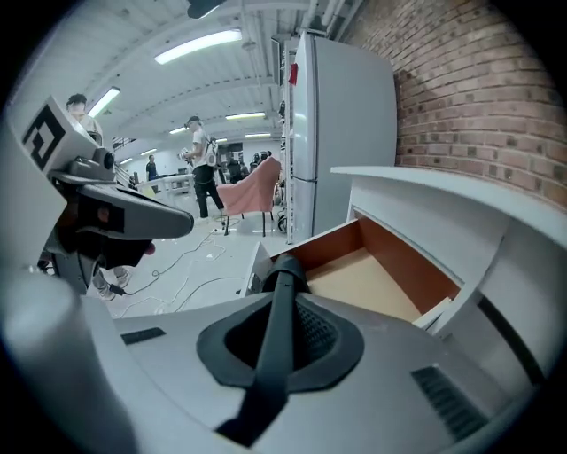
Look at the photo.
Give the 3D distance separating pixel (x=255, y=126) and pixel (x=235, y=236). 3.92 meters.
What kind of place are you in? You are in a large, bright indoor workspace with a white floor, ceiling lights and a brick wall on one side.
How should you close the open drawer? Push its front gently and straight inward, keeping your gripper clear of the gap as it shuts.
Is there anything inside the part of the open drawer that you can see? No, the visible part of the drawer looks empty.
